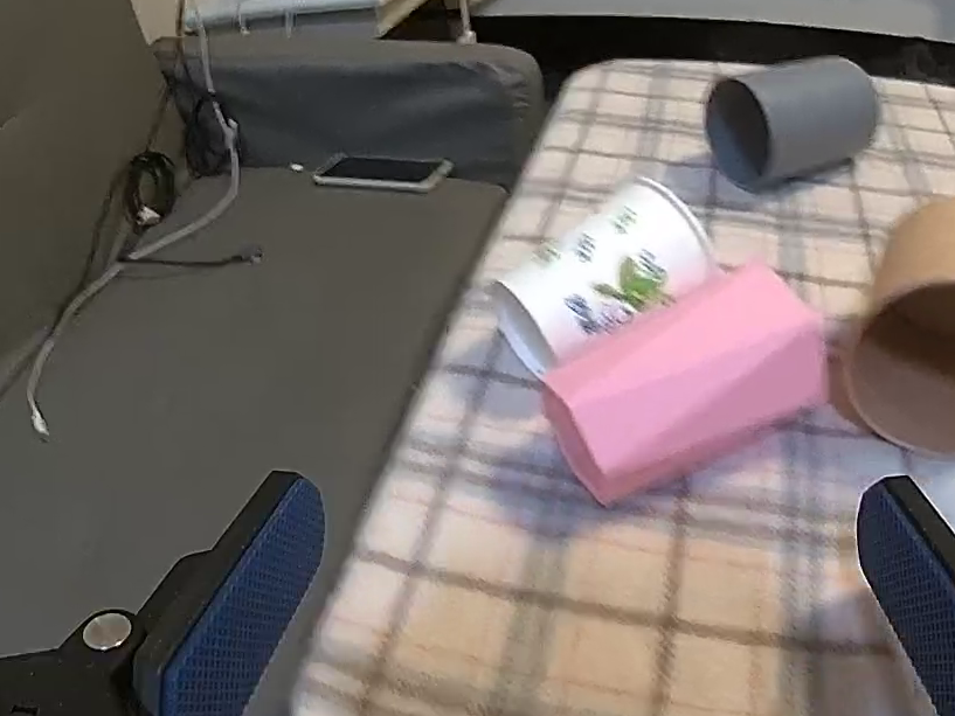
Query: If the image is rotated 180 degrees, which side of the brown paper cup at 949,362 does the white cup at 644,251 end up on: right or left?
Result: right
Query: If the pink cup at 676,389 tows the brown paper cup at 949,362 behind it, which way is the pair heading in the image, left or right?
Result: left
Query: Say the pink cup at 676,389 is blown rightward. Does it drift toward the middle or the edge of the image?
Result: the edge
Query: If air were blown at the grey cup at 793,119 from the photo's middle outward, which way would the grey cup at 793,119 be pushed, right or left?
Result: right
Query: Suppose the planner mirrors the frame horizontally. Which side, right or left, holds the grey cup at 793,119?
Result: left
